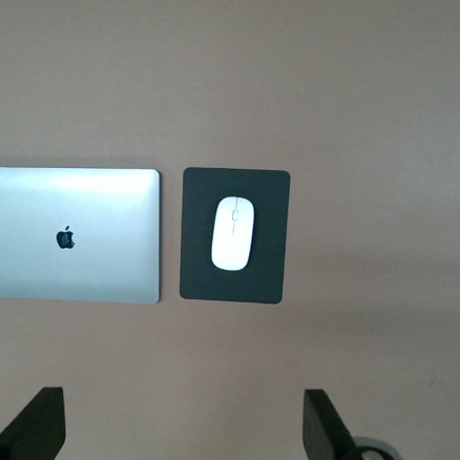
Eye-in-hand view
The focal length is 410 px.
comparing the mouse and the laptop, the one that's actually smaller is the mouse.
The side of the image the mouse must move toward to reach the laptop is the left.
